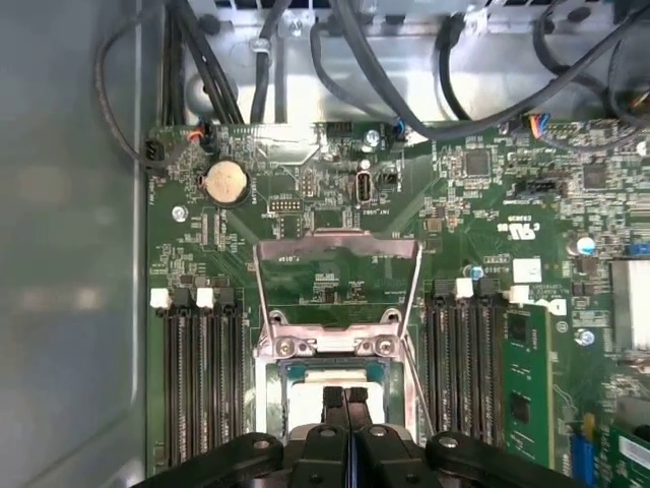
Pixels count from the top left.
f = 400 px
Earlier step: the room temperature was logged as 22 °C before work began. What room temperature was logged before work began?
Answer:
The logged room temperature was 22 °C.
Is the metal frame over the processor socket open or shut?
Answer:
Open
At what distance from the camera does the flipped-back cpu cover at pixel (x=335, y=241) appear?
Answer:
about 19.4 centimetres
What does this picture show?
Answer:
A black gripper reaches toward the processor socket on a green computer motherboard inside a metal case, with cables running across the top.
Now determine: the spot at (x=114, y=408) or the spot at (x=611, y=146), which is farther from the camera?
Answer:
the spot at (x=611, y=146)
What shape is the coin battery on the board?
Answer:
Round and flat
